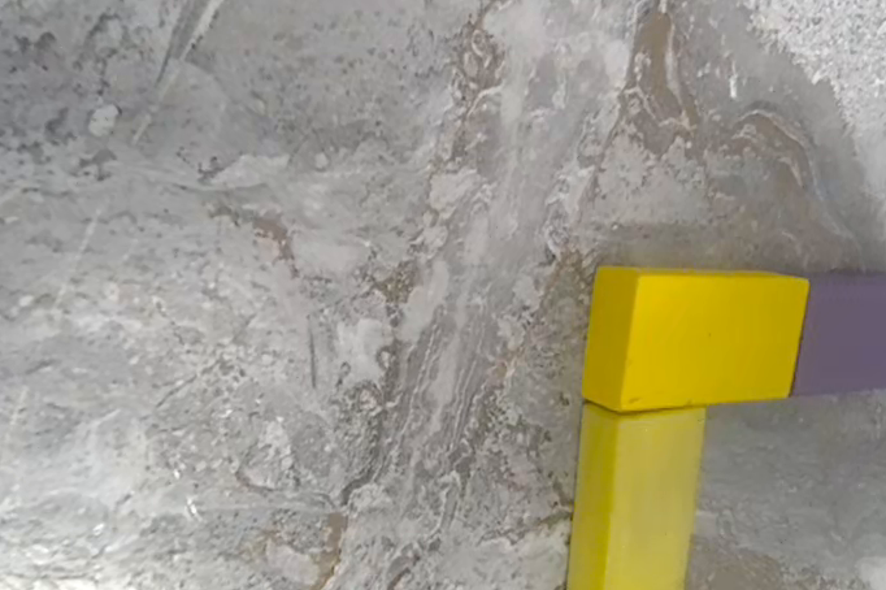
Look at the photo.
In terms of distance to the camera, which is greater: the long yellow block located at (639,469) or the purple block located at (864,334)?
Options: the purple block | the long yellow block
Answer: the purple block
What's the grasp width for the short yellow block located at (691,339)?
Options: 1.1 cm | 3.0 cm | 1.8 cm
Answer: 3.0 cm
